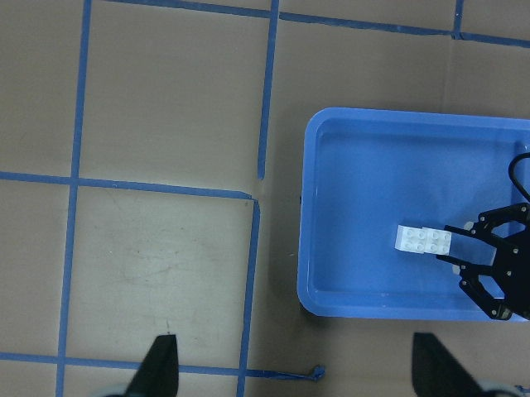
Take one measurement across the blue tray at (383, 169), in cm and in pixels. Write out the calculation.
Real size ≈ 26.6 cm
Edges: (408, 318), (418, 112)
Apparent size = sqrt((418 - 408)^2 + (318 - 112)^2) = 206 px
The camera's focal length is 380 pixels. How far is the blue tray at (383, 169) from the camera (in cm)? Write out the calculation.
Distance from the camera = focal length * real size / apparent size = 380 * 26.6 / 206 = 49.1 cm
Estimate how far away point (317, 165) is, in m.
0.512
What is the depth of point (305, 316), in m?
0.520
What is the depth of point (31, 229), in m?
0.501
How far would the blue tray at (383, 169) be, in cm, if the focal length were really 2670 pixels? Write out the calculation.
Distance from the camera = focal length * real size / apparent size = 2670 * 26.6 / 206 = 344.8 cm
